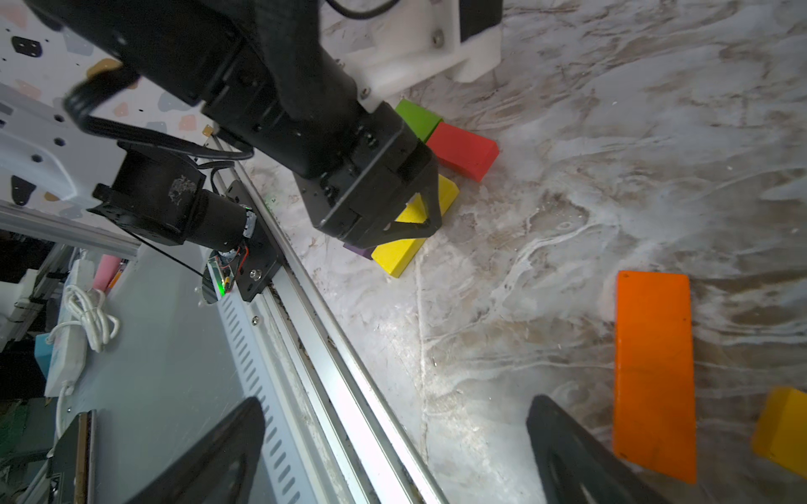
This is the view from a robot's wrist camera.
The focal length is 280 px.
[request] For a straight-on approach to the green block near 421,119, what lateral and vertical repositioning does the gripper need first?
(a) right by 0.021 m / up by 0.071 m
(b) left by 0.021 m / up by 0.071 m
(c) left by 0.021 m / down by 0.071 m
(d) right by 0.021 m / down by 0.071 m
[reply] (a)
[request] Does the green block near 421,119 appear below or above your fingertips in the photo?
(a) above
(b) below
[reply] (a)
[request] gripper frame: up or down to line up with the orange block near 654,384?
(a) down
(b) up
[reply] (a)
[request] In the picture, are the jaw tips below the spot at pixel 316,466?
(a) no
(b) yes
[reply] (a)
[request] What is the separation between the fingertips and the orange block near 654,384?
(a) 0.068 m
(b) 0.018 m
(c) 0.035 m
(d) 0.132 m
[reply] (d)
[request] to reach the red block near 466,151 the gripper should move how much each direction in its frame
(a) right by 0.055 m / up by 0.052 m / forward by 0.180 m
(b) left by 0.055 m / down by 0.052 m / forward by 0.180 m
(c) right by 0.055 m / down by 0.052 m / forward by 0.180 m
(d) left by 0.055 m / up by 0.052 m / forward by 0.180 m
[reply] (a)
